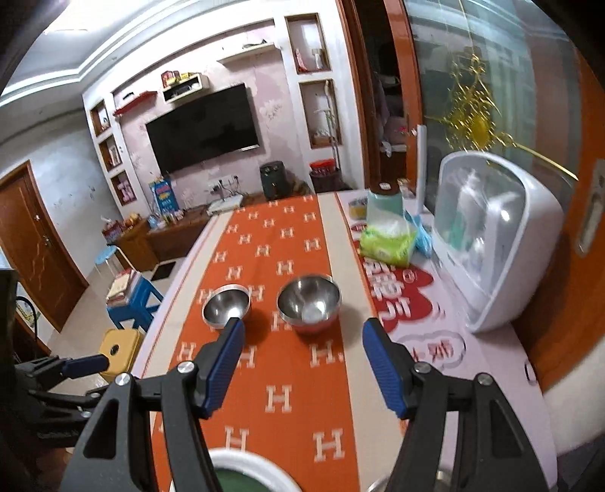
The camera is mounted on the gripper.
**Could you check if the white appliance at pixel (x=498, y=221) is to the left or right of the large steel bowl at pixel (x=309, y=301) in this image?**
right

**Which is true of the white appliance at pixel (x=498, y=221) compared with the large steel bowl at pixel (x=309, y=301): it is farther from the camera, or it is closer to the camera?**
closer

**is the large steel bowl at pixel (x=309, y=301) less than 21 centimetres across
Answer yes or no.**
yes

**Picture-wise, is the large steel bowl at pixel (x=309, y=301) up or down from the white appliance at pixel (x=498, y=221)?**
down

